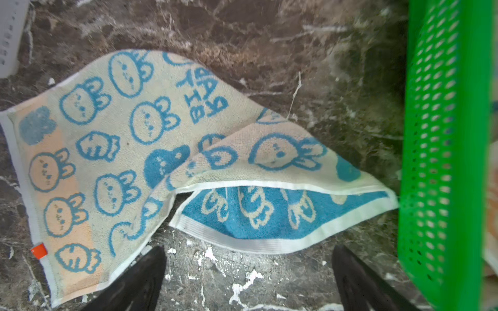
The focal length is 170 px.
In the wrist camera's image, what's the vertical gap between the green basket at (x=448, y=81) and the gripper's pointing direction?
Nudge it 7.7 centimeters up.

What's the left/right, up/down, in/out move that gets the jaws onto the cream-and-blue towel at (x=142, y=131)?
Head 12.9 centimeters to the left, 1.5 centimeters up and 14.8 centimeters forward.

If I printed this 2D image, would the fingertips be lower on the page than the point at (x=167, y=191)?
Yes.

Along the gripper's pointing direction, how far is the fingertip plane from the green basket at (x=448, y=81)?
The green basket at (x=448, y=81) is 6.3 centimeters ahead.

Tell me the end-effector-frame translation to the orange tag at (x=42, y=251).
In the end effector's own frame, reaching the orange tag at (x=42, y=251) takes a move of 27.5 centimeters to the left, 12.5 centimeters down and 9.7 centimeters forward.

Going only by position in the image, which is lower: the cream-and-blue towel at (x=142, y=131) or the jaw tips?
In the image, the jaw tips appear lower than the cream-and-blue towel at (x=142, y=131).

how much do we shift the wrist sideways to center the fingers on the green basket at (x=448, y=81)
13.8 centimeters to the right, approximately.

